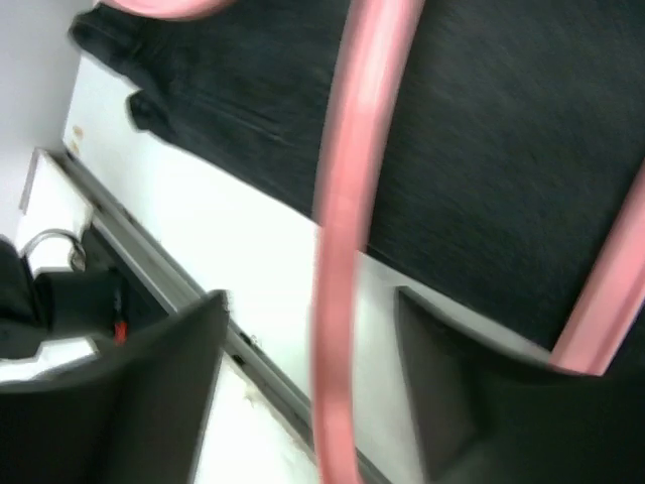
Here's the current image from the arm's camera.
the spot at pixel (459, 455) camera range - 78 mm
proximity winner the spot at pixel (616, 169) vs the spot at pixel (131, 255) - the spot at pixel (616, 169)
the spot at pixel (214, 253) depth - 287 mm
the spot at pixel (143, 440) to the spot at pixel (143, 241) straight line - 302 mm
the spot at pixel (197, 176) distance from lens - 304 mm
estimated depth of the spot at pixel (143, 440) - 79 mm
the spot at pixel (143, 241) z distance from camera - 352 mm
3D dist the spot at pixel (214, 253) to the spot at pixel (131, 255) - 124 mm
